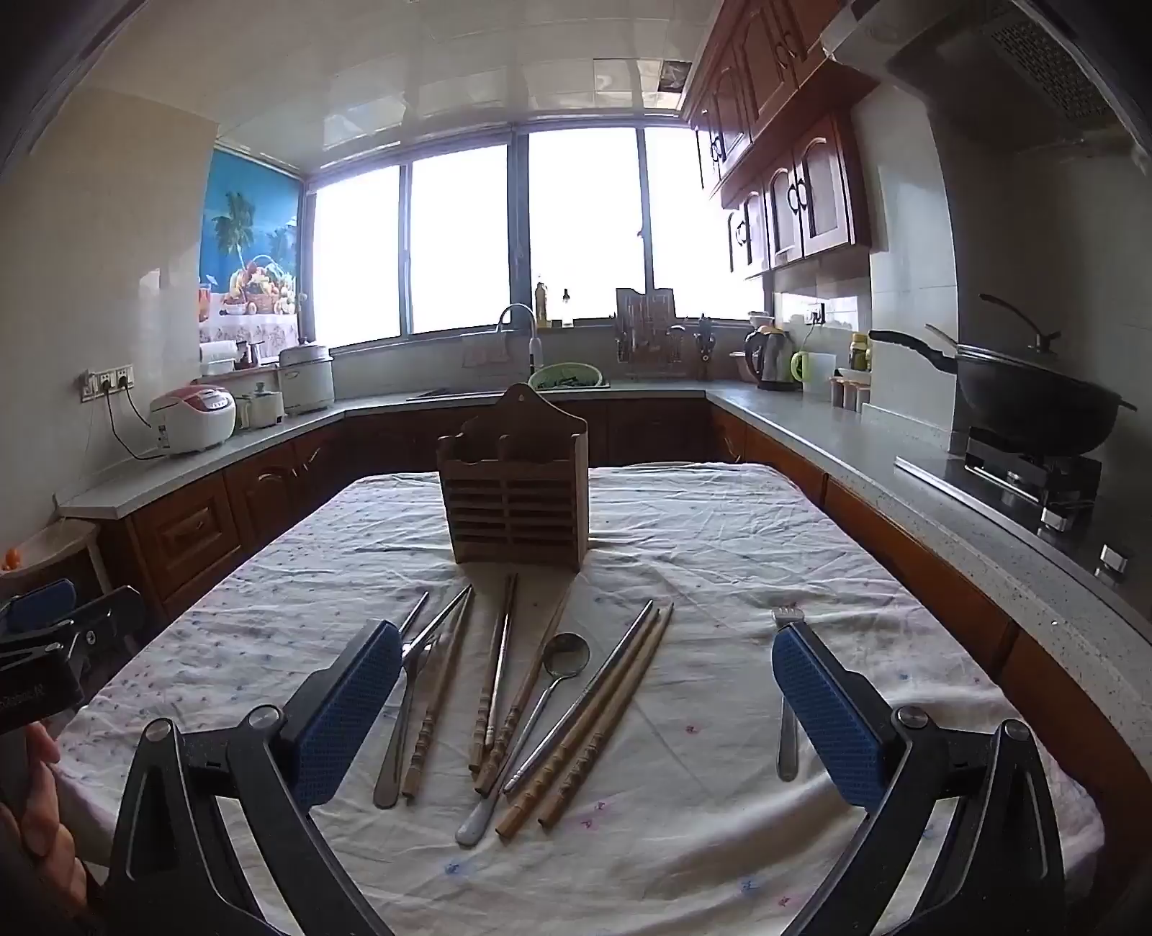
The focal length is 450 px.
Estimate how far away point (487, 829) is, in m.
0.17
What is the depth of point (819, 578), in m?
0.36
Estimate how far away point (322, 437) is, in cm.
144.1
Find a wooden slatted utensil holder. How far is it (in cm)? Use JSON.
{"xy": [513, 472], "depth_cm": 37.6}
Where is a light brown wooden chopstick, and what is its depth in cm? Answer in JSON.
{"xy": [410, 788], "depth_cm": 18.3}
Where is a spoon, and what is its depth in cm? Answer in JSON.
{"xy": [566, 654], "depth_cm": 30.0}
